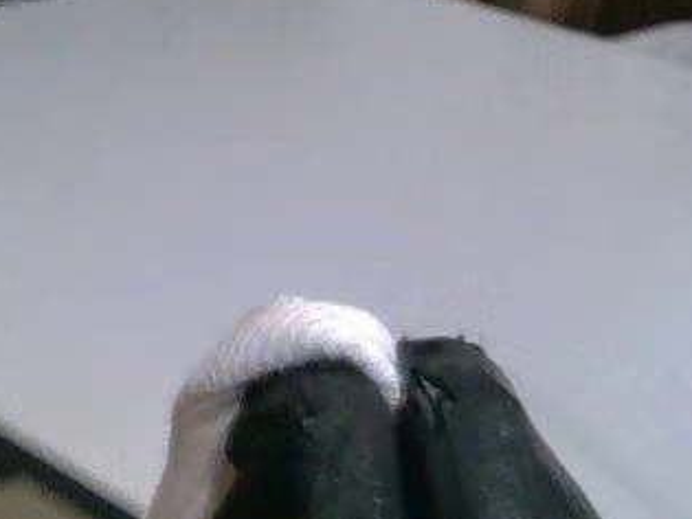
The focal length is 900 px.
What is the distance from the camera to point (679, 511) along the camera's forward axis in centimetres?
31.5

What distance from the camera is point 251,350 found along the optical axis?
85mm

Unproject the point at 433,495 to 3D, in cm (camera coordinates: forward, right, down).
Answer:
(6.9, 0.7, 1.8)

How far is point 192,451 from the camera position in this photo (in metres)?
0.085

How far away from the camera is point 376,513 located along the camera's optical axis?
65mm

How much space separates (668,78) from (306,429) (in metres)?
0.907

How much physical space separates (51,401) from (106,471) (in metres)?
0.039

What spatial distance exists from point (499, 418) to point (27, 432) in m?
0.247

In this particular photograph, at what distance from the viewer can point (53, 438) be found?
28.9 cm

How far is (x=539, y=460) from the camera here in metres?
0.073

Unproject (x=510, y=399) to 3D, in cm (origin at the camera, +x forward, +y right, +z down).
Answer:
(8.2, 1.5, 1.3)

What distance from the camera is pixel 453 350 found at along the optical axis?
0.287 feet

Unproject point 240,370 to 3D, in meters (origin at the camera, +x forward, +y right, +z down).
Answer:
(0.084, -0.010, 0.011)

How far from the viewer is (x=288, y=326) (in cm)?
8.6

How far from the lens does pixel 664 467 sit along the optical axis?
0.334 m
